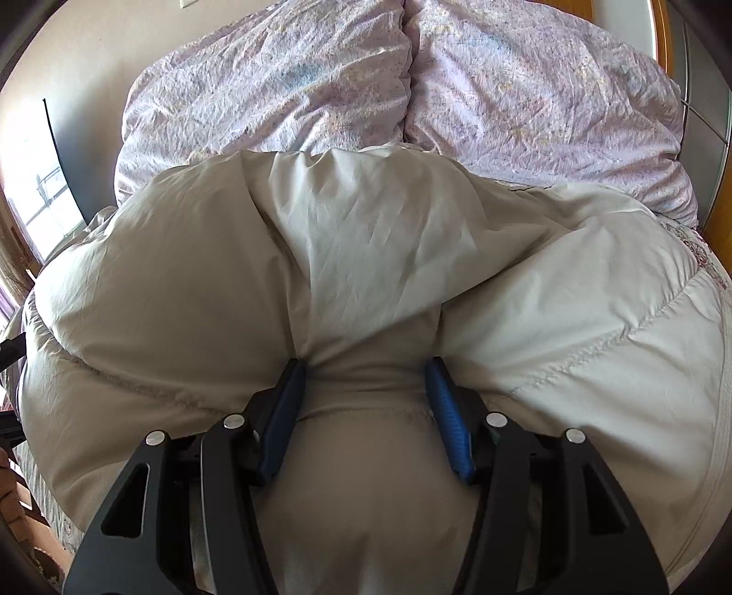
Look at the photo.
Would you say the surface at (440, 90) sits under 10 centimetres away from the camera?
No.
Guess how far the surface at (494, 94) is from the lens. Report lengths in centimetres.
26.2 centimetres.
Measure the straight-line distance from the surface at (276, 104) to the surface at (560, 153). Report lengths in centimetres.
38.9 centimetres.
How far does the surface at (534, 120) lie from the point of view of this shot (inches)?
10.3 inches.
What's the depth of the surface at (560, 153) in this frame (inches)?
10.5 inches.
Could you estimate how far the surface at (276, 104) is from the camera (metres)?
0.308 metres.
